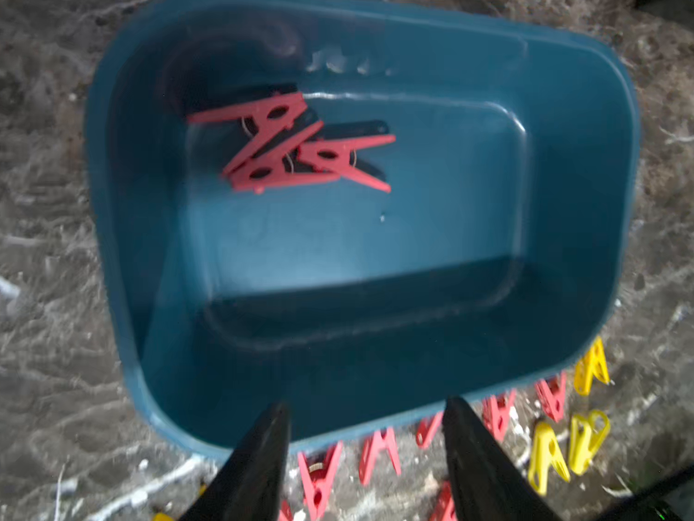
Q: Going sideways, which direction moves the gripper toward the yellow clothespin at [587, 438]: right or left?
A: right
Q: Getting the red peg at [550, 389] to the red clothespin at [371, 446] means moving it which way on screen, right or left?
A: left
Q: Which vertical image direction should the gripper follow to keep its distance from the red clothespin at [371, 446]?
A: up
